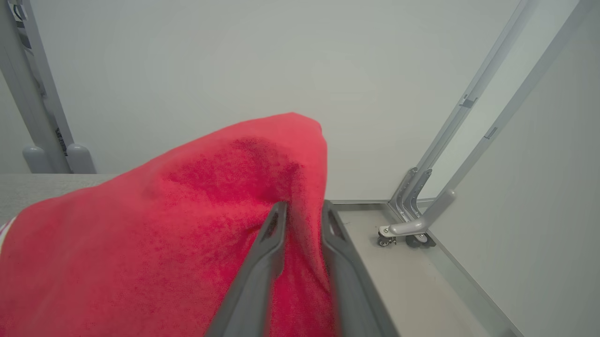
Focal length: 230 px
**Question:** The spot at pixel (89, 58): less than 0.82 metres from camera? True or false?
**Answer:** true

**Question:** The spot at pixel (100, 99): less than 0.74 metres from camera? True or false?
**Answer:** true

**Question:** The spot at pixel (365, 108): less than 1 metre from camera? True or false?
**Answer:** true

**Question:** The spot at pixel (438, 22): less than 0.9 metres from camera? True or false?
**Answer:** true

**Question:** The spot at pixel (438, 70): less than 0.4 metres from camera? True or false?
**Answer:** false

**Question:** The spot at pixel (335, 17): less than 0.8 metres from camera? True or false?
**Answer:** true

